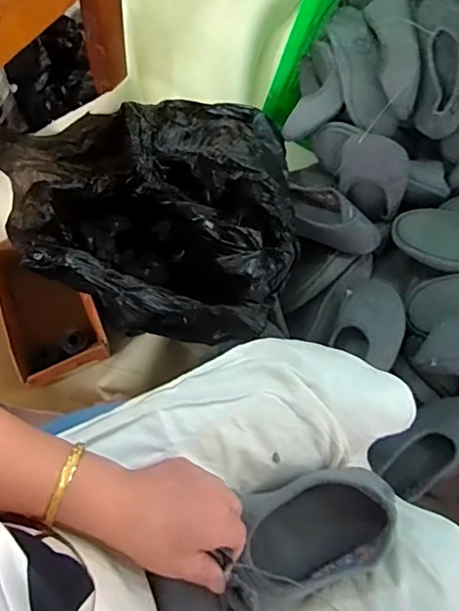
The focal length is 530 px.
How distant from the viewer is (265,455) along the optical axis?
53.0 centimetres

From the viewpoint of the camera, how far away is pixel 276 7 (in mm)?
1134

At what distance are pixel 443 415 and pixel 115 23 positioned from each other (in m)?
0.730

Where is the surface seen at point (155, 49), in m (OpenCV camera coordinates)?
(-0.157, -0.551, 1.063)

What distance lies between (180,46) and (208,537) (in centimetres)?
99.8

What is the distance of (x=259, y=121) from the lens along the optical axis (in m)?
0.879

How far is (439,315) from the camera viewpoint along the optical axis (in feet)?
2.745

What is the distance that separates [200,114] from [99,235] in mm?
284

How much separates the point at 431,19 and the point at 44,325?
32.38 inches

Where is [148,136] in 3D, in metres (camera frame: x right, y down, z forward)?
(-0.126, -0.264, 0.783)

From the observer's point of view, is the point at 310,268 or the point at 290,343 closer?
the point at 290,343

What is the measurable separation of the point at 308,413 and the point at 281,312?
0.320m

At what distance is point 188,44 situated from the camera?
109.3 cm

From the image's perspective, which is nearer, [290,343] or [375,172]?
[290,343]

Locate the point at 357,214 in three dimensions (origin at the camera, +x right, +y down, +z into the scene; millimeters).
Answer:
(202, -148, 857)

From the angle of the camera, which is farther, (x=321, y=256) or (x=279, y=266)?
(x=321, y=256)

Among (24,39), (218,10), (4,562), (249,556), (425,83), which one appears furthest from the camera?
(218,10)

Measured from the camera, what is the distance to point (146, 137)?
779 millimetres

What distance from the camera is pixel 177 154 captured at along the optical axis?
0.855 metres

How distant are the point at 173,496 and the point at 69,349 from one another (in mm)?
474

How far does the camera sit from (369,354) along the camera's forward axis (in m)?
0.806

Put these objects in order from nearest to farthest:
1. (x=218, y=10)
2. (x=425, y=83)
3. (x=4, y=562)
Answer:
(x=4, y=562), (x=425, y=83), (x=218, y=10)

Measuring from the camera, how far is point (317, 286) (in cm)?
86.2
